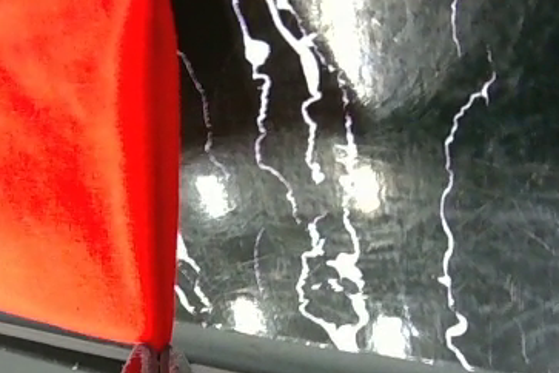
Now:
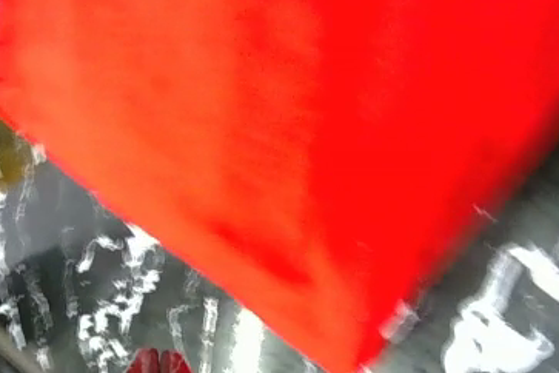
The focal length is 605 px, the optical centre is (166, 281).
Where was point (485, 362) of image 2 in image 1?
out of view
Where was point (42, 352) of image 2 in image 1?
out of view
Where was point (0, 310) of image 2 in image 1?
out of view
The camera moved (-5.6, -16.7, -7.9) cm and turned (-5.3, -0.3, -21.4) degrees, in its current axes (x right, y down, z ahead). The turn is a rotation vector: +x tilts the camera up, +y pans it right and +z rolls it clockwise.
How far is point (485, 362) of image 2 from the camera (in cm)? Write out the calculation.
Match in image 1: out of view, so can't triangulate
Estimated depth ≈ 19.2 cm
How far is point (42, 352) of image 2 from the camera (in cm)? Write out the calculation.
Match in image 1: out of view, so can't triangulate
Estimated depth ≈ 45.5 cm
